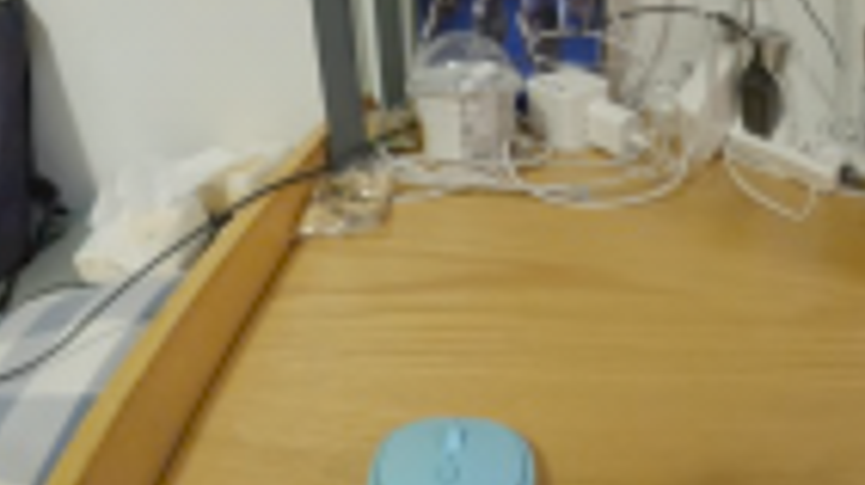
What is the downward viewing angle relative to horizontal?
33 deg

